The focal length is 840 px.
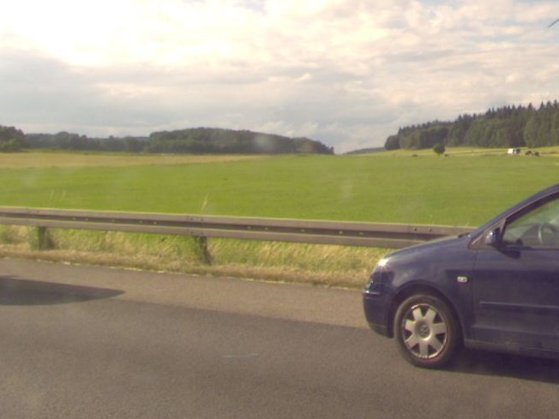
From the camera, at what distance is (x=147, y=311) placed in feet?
30.3

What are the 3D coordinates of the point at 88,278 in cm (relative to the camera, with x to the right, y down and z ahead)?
(-241, 85, 1199)

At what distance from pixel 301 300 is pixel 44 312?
2.58 m

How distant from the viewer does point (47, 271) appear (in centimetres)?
1294

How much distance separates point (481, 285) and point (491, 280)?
0.38 feet

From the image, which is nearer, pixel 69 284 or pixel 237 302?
pixel 237 302

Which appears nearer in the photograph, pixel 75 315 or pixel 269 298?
pixel 75 315

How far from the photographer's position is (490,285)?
19.0ft

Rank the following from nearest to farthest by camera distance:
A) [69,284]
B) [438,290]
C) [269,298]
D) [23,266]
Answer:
1. [438,290]
2. [269,298]
3. [69,284]
4. [23,266]

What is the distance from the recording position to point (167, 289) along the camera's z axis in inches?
421

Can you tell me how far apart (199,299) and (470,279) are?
15.2 ft

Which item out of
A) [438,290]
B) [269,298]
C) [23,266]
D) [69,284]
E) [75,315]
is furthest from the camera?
[23,266]

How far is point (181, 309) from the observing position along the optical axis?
9.26 meters

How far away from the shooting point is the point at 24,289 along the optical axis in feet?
36.2

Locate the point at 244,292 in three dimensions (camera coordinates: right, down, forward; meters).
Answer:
(-0.35, 0.93, 10.22)

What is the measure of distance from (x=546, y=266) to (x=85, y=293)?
21.6 ft

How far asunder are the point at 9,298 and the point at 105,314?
1.80m

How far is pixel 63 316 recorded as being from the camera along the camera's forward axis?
9102 millimetres

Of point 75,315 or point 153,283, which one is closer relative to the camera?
point 75,315

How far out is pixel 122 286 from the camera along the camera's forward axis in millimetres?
11094

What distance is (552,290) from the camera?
5.46 m

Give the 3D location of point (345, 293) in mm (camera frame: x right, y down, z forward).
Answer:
(818, 955, 10107)

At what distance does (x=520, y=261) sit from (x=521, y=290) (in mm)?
192
